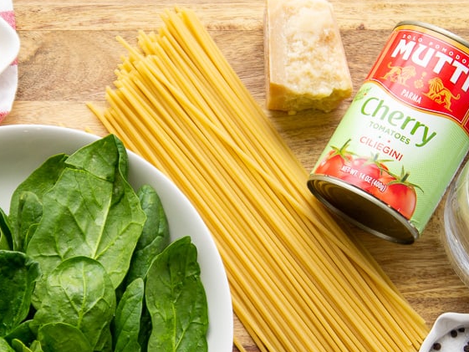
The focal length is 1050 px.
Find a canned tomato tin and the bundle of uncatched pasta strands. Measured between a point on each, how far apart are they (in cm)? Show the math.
Canned tomato tin: pixel (407, 131), depth ≈ 54.8 cm
Bundle of uncatched pasta strands: pixel (267, 235), depth ≈ 59.3 cm
Difference across the image ≈ 8.9 cm
Depth difference = 59.3 - 54.8 = 4.5 cm
Straight-line distance = √(difference across the image² + depth difference²) = √(8.9² + 4.5²) = 10.0 cm
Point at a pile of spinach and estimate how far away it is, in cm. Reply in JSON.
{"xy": [12, 330], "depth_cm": 49.6}
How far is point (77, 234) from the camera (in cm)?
52.6
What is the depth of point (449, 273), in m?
0.599
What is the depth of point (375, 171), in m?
0.547
